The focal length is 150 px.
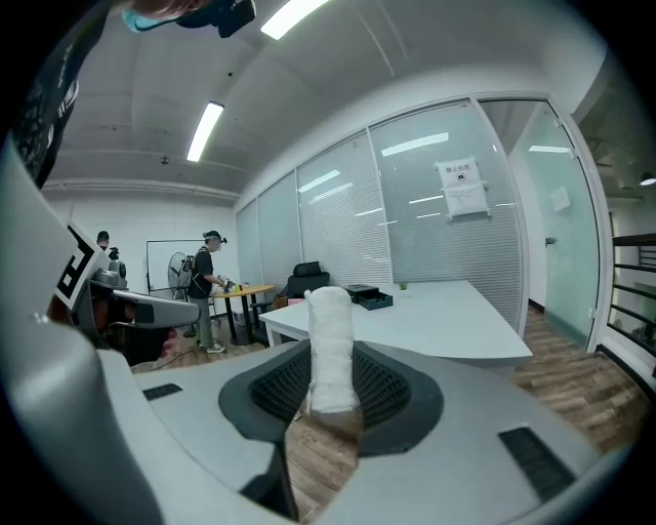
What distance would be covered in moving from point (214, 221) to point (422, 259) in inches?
159.02

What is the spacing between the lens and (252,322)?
2378 mm

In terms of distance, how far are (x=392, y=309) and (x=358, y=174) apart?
139.6 cm

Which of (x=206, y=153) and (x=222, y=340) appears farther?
(x=206, y=153)

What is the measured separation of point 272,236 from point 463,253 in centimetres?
247.3

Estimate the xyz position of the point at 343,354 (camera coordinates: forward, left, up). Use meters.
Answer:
(0.099, -0.010, -0.063)

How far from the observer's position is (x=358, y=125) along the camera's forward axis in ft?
4.612

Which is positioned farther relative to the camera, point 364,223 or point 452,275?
point 364,223

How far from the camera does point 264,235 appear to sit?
2.539 metres

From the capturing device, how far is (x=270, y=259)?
8.119 feet

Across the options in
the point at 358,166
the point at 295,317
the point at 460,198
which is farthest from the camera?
the point at 358,166

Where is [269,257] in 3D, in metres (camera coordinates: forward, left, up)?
(2.493, 1.026, 0.106)

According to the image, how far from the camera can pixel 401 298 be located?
0.808 meters

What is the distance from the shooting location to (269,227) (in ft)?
8.027

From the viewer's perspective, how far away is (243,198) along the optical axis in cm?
302.7

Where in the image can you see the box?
(370,298)

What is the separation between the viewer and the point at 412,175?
1.171 metres

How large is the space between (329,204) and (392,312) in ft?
4.688
